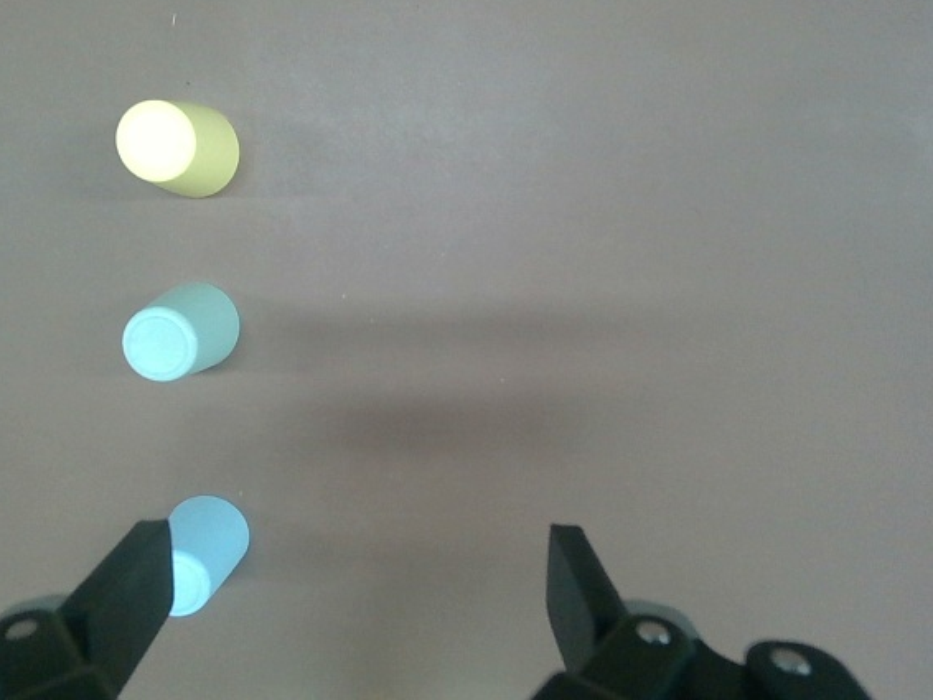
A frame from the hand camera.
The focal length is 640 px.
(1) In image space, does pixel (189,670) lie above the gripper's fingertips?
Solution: No.
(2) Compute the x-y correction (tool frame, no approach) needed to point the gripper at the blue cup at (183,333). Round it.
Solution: 15 cm to the left and 1 cm up should do it.
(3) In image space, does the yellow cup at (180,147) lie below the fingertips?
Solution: No.
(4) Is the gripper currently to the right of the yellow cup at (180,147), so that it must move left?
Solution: yes
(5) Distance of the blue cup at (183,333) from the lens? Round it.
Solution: It's roughly 46 cm from the lens.
